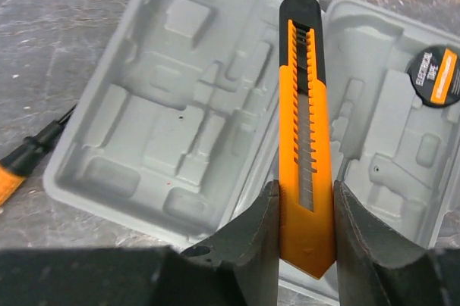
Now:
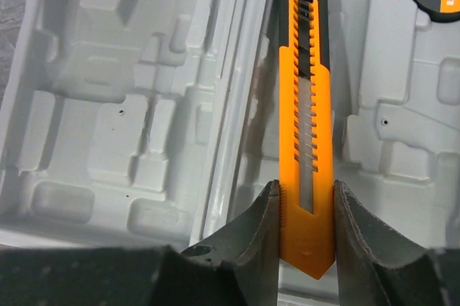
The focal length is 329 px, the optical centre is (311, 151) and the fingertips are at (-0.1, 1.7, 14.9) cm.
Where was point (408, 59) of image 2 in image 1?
[402, 128]
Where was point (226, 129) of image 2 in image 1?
[263, 149]
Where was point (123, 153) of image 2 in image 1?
[175, 150]
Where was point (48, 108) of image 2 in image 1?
[118, 100]
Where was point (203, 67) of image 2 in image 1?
[251, 97]
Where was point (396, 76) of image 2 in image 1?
[391, 138]
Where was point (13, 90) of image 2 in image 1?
[98, 81]
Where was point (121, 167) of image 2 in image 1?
[172, 160]
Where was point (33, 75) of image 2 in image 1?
[113, 71]
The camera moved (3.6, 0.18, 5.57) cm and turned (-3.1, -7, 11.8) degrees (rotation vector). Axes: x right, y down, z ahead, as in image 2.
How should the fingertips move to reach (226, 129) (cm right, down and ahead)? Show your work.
Match in image 1: (263, 149)
Lens distortion: small
With the camera's turn undone = (263, 149) rotated by (3.1, 7, -11.8) degrees = (302, 137)
Parallax in x = 302 - 226 = 76 px
Pixels from centre = 302 - 311 = -9 px
Depth = (focal length * move right - pixels from centre * move ahead) / parallax = (329 * 3.6 - (-9) * 5.57) / 76 = (1184.4 - (-50.13)) / 76 = 1234.53 / 76 = 16.2 cm
Right of the camera = (x - centre x) * depth / focal length = (226 - 311) * 16.2 / 329 = -4.2 cm
Down from the camera = (y - centre y) * depth / focal length = (129 - 151) * 16.2 / 329 = -1.1 cm
From the fingertips = (right, down, depth) - fingertips = (-4.2, -1.1, 16.2) - (-0.1, 1.7, 14.9) = (-4.1, -2.8, 1.3) cm
If I closed now, would that point be between the fingertips? no
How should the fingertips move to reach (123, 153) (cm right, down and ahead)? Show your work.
Match in image 1: (175, 150)
Lens distortion: small
With the camera's turn undone = (175, 150) rotated by (3.1, 7, -11.8) degrees = (221, 155)
Parallax in x = 221 - 123 = 98 px
Pixels from centre = 221 - 311 = -90 px
Depth = (focal length * move right - pixels from centre * move ahead) / parallax = (329 * 3.6 - (-90) * 5.57) / 98 = (1184.4 - (-501.3)) / 98 = 1685.7 / 98 = 17.2 cm
Right of the camera = (x - centre x) * depth / focal length = (123 - 311) * 17.2 / 329 = -9.8 cm
Down from the camera = (y - centre y) * depth / focal length = (153 - 151) * 17.2 / 329 = 0.1 cm
From the fingertips = (right, down, depth) - fingertips = (-9.8, 0.1, 17.2) - (-0.1, 1.7, 14.9) = (-9.7, -1.6, 2.3) cm
If I closed now, would that point be between the fingertips? no
